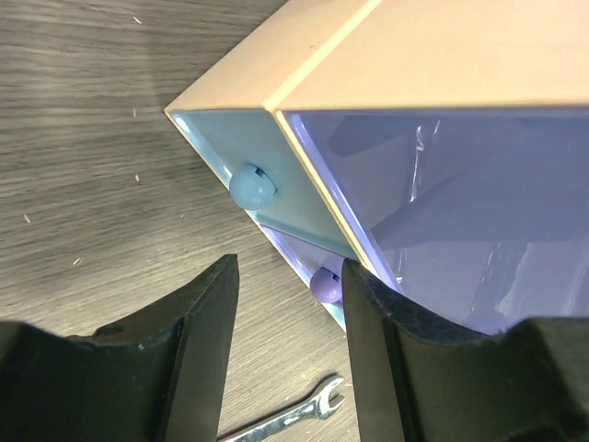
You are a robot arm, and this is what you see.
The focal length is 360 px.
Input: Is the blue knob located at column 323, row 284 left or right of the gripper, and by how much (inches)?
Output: Right: 0.6 inches.
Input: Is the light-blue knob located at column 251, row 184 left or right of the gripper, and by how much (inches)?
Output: Left: 0.6 inches.
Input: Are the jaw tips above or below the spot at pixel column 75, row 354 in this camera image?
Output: Above.
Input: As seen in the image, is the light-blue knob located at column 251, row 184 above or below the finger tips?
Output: Above.
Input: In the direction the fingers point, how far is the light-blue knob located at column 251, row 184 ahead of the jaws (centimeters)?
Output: Roughly 2.1 centimeters.
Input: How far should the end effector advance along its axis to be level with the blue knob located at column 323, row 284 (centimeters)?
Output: Roughly 0.9 centimeters.
